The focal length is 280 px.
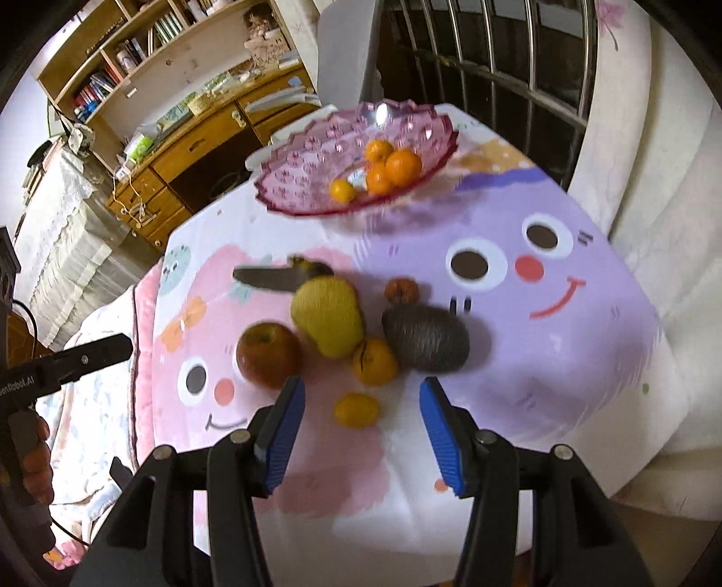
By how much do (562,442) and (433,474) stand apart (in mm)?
120

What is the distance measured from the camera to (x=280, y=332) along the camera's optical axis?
9.79 inches

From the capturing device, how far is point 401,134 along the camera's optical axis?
1.186 ft

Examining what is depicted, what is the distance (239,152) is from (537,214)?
1636 mm

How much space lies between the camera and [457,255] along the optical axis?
0.923 ft

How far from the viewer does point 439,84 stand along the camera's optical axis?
57.9 cm

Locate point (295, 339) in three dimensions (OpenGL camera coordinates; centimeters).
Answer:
(-6.3, -2.7, -25.5)

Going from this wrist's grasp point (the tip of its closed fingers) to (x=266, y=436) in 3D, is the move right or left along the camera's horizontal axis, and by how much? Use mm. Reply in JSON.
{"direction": "left", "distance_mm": 32}

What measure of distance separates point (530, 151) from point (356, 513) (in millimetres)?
676

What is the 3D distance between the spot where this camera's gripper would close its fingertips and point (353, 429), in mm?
129

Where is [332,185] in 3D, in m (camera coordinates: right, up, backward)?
(-0.040, 0.169, -0.345)

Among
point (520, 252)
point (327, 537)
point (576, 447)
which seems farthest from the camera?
point (520, 252)

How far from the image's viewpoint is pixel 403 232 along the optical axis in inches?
12.34

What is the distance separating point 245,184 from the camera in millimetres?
479

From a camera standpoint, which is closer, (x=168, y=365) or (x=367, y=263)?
(x=367, y=263)

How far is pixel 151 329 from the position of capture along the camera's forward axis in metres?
0.58

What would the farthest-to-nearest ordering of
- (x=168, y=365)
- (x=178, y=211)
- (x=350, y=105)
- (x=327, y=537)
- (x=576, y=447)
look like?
(x=178, y=211)
(x=350, y=105)
(x=168, y=365)
(x=327, y=537)
(x=576, y=447)

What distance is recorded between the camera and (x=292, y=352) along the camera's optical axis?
24.7 centimetres

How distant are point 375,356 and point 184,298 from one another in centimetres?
34.6

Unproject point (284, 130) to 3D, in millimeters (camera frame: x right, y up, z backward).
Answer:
(-274, 635, -794)

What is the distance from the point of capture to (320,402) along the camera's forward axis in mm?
255

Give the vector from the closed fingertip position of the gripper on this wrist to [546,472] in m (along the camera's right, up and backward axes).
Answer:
(0.056, -0.014, 0.068)

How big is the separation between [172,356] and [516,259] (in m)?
0.47

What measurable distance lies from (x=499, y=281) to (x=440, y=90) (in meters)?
0.71

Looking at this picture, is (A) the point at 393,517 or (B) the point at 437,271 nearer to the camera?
(A) the point at 393,517

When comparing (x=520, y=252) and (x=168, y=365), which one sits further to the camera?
(x=168, y=365)

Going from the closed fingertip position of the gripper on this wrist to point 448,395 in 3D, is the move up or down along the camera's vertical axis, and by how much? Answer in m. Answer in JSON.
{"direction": "down", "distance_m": 0.038}
